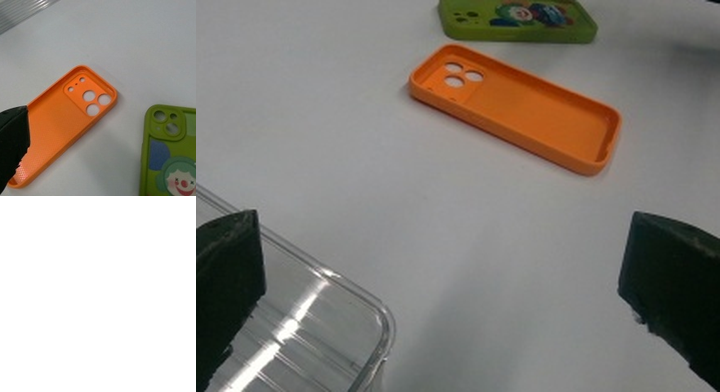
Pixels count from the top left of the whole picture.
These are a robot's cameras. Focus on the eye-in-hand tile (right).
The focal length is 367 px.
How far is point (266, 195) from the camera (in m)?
0.214
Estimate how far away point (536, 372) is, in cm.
16.5
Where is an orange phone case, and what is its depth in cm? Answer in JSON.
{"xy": [523, 105], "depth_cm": 28.7}
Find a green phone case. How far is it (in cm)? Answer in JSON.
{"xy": [516, 17], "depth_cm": 35.8}
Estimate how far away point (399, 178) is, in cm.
23.1
